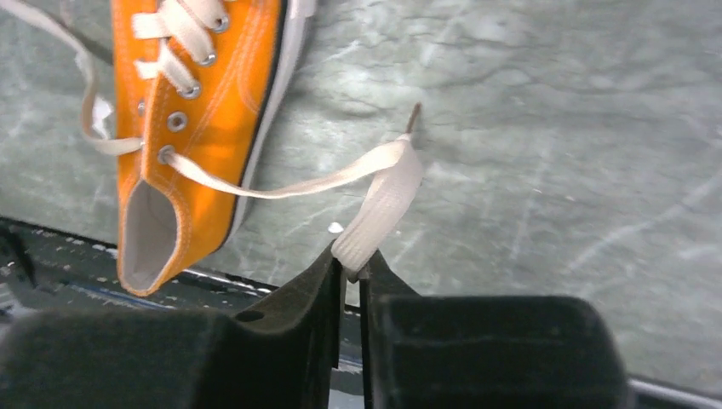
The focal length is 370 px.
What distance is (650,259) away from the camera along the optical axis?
0.704ft

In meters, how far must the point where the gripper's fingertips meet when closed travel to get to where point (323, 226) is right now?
0.110

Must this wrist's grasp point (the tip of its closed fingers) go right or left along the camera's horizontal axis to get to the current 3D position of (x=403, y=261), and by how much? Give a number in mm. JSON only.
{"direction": "right", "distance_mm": 30}

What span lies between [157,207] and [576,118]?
9.09 inches

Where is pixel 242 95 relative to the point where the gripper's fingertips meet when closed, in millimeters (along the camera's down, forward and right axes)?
(-70, 27, -54)

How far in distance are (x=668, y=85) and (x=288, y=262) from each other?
0.251m

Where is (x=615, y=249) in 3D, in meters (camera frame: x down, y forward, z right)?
(0.027, 0.216, 0.146)

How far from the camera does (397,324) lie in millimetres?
36

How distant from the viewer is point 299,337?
0.211 ft

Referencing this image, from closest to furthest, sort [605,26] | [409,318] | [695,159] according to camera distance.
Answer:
[409,318] → [605,26] → [695,159]

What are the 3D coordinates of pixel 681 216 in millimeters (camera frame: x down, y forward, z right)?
(7, 197, 169)

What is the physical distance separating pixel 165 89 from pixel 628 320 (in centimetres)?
30.2

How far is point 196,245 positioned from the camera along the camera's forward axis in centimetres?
21.9

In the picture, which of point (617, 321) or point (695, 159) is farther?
point (617, 321)

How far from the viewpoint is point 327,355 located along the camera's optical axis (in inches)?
4.00

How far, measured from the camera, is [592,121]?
0.598ft

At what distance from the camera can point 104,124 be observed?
0.252m

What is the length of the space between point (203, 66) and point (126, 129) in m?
0.057

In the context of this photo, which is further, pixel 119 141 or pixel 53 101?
pixel 53 101

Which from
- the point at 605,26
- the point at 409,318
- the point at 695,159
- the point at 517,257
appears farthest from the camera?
the point at 517,257

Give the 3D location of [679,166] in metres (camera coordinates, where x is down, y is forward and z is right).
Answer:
(-0.018, 0.184, 0.157)

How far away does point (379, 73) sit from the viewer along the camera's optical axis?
19.3 cm

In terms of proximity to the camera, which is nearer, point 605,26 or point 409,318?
point 409,318

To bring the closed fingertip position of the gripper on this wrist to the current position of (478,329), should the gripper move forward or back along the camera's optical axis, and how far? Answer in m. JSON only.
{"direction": "back", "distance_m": 0.116}

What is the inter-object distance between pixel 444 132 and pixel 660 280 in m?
0.160

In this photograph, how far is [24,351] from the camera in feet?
0.106

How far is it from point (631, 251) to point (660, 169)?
0.177 feet
